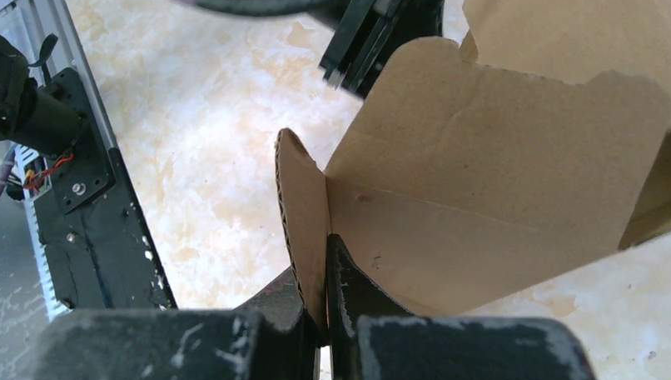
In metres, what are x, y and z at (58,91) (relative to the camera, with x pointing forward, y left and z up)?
(0.452, 0.351, 0.125)

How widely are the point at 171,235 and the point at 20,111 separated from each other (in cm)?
19.6

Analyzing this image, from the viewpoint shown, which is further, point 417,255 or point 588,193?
point 417,255

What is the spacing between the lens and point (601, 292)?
0.253m

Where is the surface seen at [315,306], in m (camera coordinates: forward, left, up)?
(0.079, 0.004, -0.026)

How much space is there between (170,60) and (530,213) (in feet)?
1.444

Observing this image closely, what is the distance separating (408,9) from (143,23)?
1.362 ft

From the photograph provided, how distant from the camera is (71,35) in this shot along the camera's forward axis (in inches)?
19.66

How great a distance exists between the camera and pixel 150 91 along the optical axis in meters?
0.428

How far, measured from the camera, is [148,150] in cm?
40.2

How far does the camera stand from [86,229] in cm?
38.6

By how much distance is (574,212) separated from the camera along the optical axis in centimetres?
12.5

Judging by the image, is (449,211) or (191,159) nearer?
(449,211)

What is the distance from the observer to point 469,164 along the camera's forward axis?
125 mm

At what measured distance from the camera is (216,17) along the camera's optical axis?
1.429 feet

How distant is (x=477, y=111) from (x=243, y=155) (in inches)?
11.31

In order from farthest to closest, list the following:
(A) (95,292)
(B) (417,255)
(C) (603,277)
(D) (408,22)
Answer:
1. (A) (95,292)
2. (C) (603,277)
3. (D) (408,22)
4. (B) (417,255)

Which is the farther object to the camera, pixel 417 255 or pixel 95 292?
pixel 95 292

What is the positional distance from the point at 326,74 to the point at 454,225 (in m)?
0.112

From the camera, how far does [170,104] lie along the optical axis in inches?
16.27

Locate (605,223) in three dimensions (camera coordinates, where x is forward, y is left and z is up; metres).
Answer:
(0.124, -0.094, -0.012)

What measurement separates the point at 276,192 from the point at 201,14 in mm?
264

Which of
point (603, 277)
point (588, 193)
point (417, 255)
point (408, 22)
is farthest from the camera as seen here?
point (603, 277)
